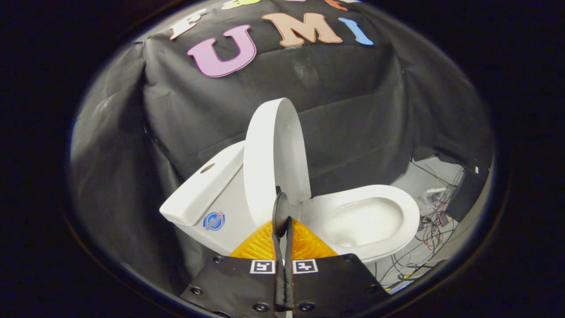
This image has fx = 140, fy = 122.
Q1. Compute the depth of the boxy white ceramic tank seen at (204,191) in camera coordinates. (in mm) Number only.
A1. 239

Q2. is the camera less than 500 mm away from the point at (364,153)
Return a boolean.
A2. false

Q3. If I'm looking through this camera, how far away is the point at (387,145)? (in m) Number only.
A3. 0.781

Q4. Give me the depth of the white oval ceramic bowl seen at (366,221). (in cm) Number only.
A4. 45.4

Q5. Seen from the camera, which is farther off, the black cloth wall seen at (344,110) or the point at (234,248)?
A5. black cloth wall seen at (344,110)

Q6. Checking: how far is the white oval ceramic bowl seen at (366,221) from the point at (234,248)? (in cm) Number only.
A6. 47.0

